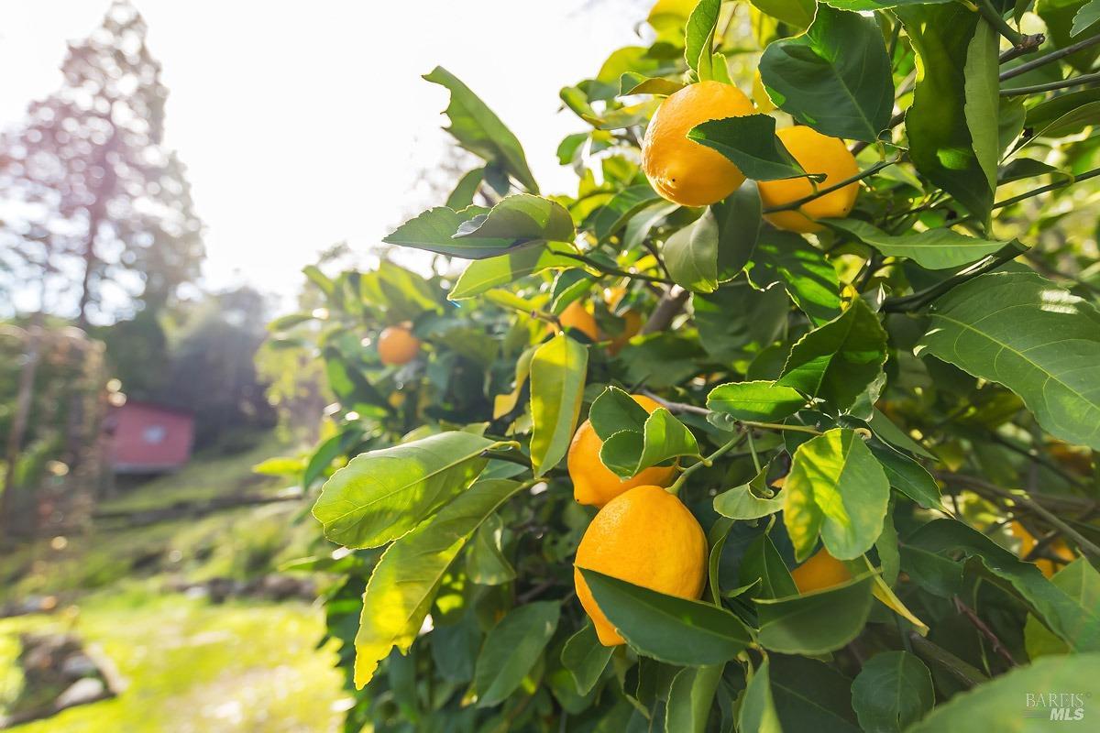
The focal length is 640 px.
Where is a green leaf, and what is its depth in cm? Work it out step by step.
Location: (417, 574)
Opposite edges: (356, 686), (488, 481)
Apparent size = √((488 − 356)² + (686 − 481)²) = 244 px
True size ≈ 13.1 cm
Distance = focal length × true size ÷ apparent size = 640 × 13.1 ÷ 244 = 34.4 cm
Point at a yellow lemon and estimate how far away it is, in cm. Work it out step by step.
Location: (642, 551)
Opposite edges: (581, 601), (688, 511)
Apparent size = √((688 − 581)² + (601 − 511)²) = 140 px
True size ≈ 6.7 cm
Distance = focal length × true size ÷ apparent size = 640 × 6.7 ÷ 140 = 30.6 cm
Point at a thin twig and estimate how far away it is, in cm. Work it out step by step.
Location: (984, 631)
Opposite edges: (955, 596), (1016, 665)
Apparent size = √((1016 − 955)² + (665 − 596)²) = 92 px
True size ≈ 4.9 cm
Distance = focal length × true size ÷ apparent size = 640 × 4.9 ÷ 92 = 34.1 cm
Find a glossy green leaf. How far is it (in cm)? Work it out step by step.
Location: (944, 104)
Opposite edges: (930, 5), (979, 221)
Apparent size = √((979 − 930)² + (221 − 5)²) = 221 px
True size ≈ 10.3 cm
Distance = focal length × true size ÷ apparent size = 640 × 10.3 ÷ 221 = 29.8 cm
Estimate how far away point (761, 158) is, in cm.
30.9
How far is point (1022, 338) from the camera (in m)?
0.280
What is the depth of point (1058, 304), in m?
0.277
